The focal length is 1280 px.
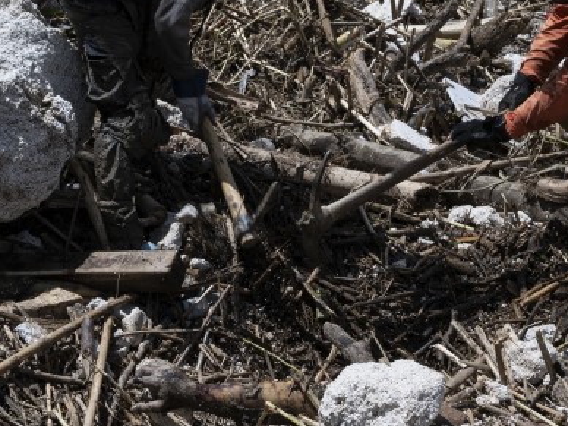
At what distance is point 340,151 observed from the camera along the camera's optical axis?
555cm

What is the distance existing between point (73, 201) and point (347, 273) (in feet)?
3.58

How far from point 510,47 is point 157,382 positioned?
3216 millimetres

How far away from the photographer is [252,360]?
14.9ft

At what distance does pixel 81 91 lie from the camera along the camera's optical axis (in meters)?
4.95

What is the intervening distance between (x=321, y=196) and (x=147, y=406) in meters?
1.33

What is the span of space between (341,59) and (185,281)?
1892 mm

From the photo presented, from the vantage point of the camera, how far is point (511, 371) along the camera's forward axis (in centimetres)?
454

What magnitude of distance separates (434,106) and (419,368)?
6.69 feet

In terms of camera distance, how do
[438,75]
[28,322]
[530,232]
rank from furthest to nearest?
[438,75] → [530,232] → [28,322]

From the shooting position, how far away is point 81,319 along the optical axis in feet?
14.2

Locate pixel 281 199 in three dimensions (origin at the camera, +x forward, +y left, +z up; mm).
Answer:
(5155, 11, 53)

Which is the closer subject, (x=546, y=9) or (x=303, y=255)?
(x=303, y=255)

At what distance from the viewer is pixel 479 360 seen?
4.60 meters

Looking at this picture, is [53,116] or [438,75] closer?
[53,116]

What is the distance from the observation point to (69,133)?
4.67m

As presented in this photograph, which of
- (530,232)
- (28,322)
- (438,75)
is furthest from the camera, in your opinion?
(438,75)

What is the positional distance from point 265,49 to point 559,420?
8.43ft

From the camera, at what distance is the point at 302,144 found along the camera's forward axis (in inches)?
221

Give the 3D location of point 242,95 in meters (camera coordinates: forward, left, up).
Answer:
(5.89, 0.19, 0.54)

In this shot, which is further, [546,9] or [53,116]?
[546,9]

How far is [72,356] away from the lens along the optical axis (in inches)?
169

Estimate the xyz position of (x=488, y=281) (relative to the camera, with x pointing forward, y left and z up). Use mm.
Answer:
(5009, -770, -259)
